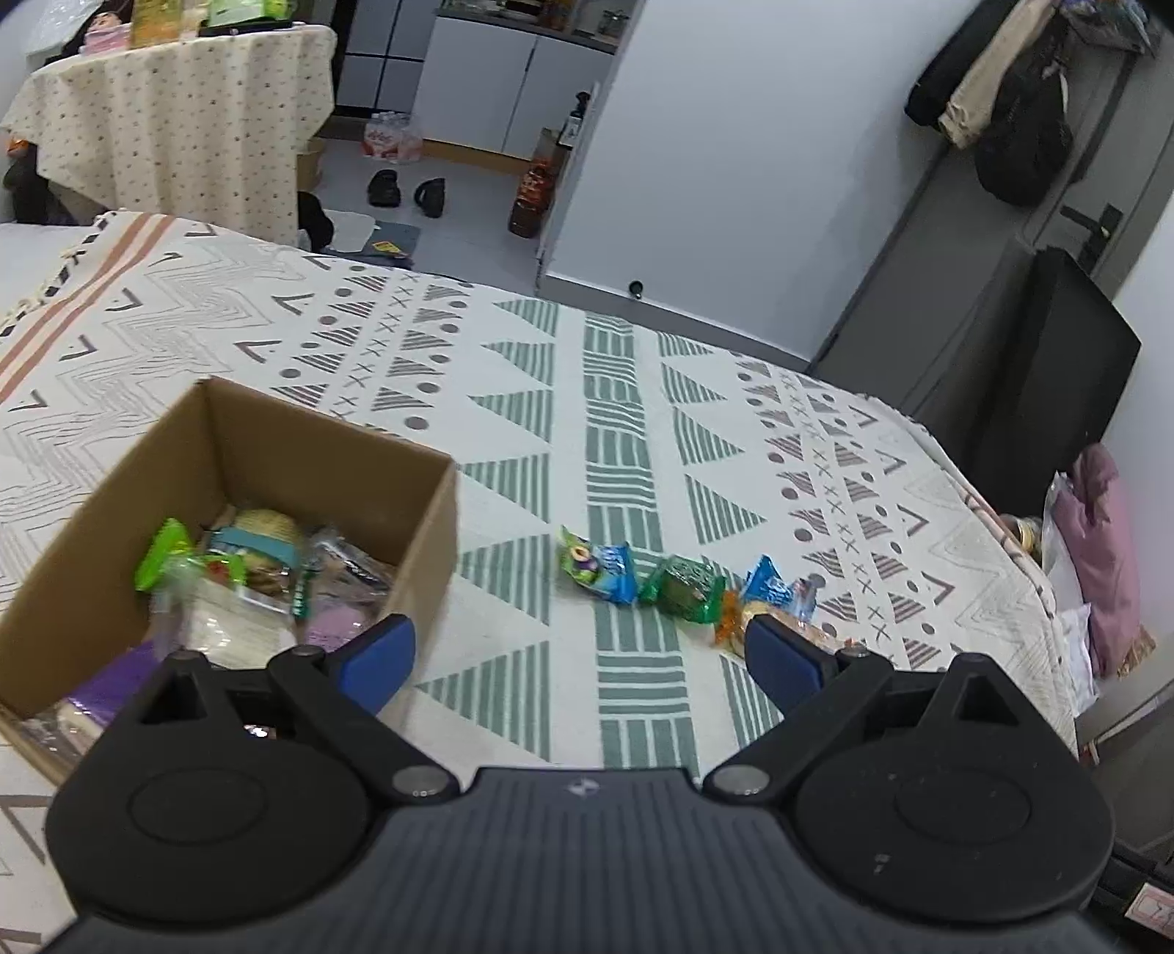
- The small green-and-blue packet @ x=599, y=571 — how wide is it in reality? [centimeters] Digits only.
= 3.0
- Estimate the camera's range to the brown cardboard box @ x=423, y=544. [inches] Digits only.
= 7.8
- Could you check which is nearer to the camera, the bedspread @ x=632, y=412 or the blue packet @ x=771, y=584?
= blue packet
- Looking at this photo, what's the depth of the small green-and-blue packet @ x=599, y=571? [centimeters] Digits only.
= 32.0
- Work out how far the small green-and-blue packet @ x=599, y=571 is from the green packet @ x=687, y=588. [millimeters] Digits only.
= 54
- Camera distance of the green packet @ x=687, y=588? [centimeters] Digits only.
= 32.1
